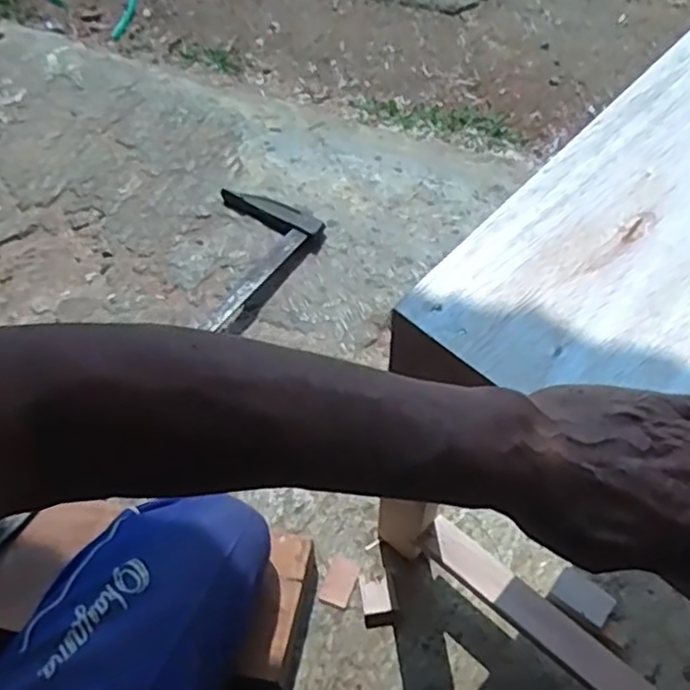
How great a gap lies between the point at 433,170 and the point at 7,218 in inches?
26.33

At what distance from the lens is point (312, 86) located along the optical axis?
1.402 meters

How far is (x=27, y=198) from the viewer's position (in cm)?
108.8

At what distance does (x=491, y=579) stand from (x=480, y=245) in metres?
0.403

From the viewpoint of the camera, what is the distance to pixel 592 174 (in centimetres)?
47.0

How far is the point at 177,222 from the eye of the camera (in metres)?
1.075

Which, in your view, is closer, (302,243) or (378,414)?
(378,414)

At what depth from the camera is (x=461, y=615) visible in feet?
2.500

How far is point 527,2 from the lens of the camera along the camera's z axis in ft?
5.108

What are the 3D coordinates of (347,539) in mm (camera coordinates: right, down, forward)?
(4, 236, 818)

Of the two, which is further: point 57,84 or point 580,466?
point 57,84

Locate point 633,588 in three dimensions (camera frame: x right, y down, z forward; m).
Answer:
(0.340, 0.288, 0.778)

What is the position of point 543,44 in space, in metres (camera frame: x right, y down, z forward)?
(0.421, -0.626, 1.472)

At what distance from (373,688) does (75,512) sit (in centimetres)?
38.3

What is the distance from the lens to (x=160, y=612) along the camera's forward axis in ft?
1.822

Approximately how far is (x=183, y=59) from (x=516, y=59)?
2.208ft

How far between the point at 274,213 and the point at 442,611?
61.6 cm

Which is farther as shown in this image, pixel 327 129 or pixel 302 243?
pixel 327 129

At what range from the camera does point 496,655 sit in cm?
74.4

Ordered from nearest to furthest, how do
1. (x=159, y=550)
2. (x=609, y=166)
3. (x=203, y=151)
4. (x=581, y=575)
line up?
(x=609, y=166) < (x=159, y=550) < (x=581, y=575) < (x=203, y=151)

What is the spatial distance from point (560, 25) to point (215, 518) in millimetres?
1352

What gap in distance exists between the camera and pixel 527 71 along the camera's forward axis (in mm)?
1415

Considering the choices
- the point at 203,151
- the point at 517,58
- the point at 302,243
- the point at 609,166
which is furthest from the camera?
the point at 517,58
